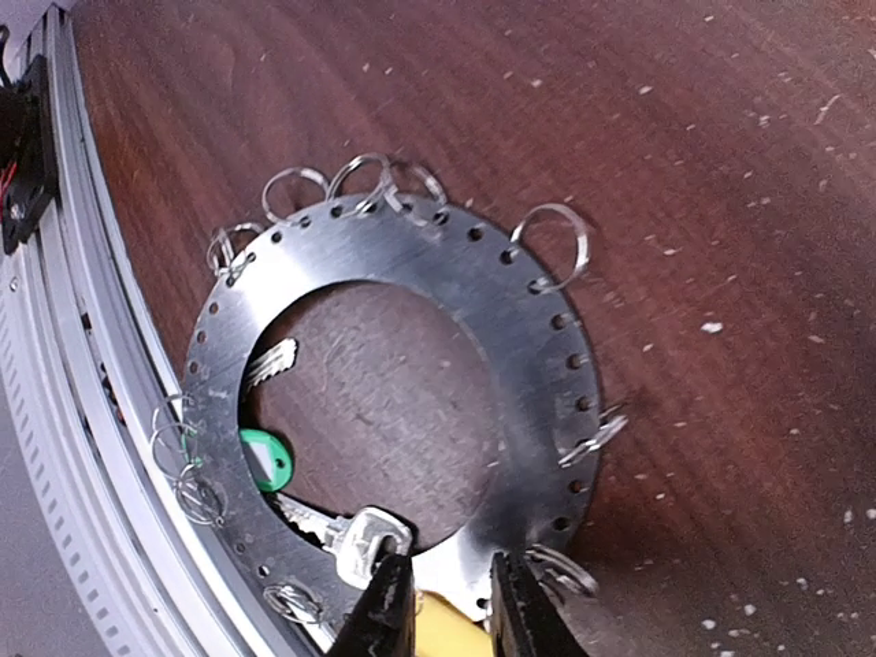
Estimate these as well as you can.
Prompt: As the camera sees it, are both 'the gripper isn't left of the silver key at pixel (278,359)' and 'the silver key at pixel (278,359) isn't right of the gripper' true?
Response: Yes

Prompt: Which image direction, left or right, takes a centred tool away from the green-tagged key at pixel (271,464)?
Response: Right

Prompt: Going from the top of the image toward the bottom, which do you get to later: the silver key at pixel (278,359) or the green-tagged key at pixel (271,464)?
Response: The green-tagged key

Prompt: As the wrist camera sees it, which direction, left or right, takes the gripper away from contact with the green-tagged key at pixel (271,464)?
Response: Right

